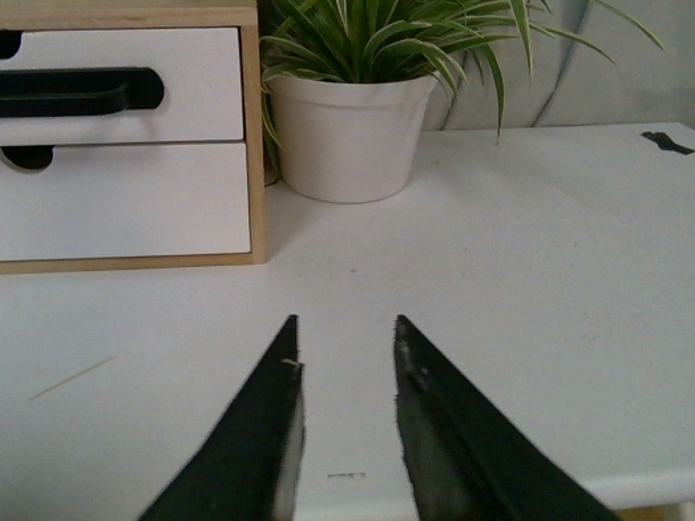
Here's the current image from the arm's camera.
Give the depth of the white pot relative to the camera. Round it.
49 centimetres

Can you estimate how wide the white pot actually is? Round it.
14 centimetres

